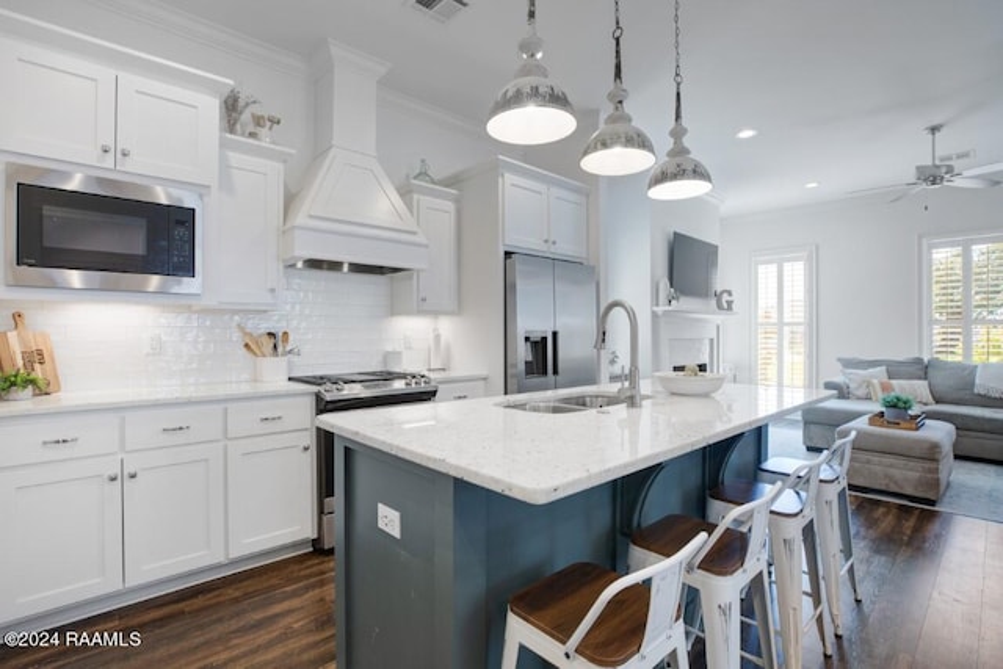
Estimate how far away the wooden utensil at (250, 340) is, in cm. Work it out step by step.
Edge pixels: (237, 323), (266, 356)
True size ≈ 27.0 cm
Apparent size = √((266 - 237)² + (356 - 323)²) = 44 px
Focal length ≈ 500 px
Distance from the camera = focal length · true size / apparent size = 500 · 27.0 / 44 = 306.8 cm
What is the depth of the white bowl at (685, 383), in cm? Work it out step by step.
Edge pixels: (654, 378), (725, 380)
True size ≈ 33.0 cm
Apparent size = √((725 - 654)² + (380 - 378)²) = 71 px
Distance from the camera = focal length · true size / apparent size = 500 · 33.0 / 71 = 232.4 cm
